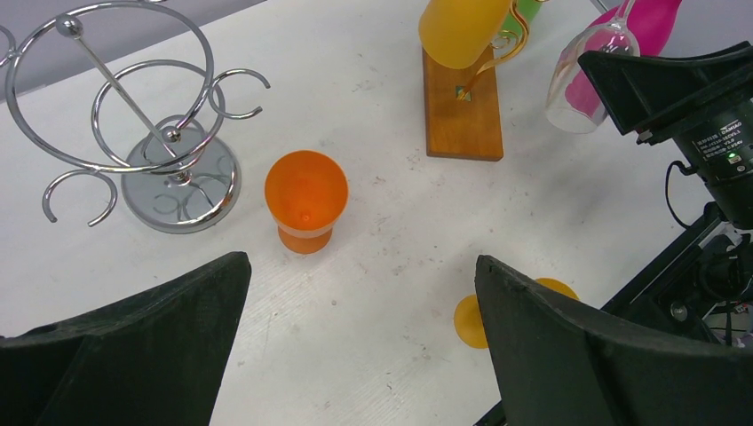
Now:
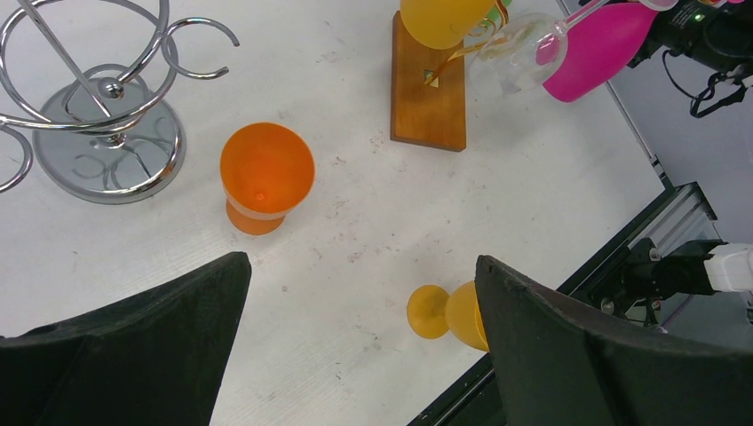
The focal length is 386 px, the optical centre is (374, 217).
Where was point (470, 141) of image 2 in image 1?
[507, 149]
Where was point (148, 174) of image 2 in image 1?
[212, 205]
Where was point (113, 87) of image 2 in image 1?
[172, 133]
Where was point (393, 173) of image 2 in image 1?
[432, 187]
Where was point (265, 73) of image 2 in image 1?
[306, 107]
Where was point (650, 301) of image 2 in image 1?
[733, 304]
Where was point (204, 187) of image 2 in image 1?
[258, 214]
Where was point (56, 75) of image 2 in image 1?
[137, 130]
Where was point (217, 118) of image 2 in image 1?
[266, 151]
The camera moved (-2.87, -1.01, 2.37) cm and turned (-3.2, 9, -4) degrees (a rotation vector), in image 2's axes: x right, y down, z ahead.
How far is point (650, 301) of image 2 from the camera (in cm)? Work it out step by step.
Match in image 1: (733, 304)
Lens distortion: small
With the camera's turn undone = (733, 304) rotated by (3.2, -9, 4) degrees = (625, 293)
Disparity in x = 625 - 650 = -25 px
Pixels from centre = 625 - 374 = 251 px
Depth = (focal length · move right - pixels from centre · move ahead) / disparity = (386 · (-2.87) - 251 · 2.37) / (-25) = (-1107.82 - 594.87) / (-25) = -1702.69 / (-25) = 68.1 cm
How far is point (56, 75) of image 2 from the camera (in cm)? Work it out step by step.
Match in image 1: (137, 130)
Lens distortion: small
With the camera's turn undone = (137, 130) rotated by (3.2, -9, 4) degrees = (47, 74)
Disparity in x = 47 - 56 = -9 px, too small to triangulate
Depth by eye ≈ 43.7 cm
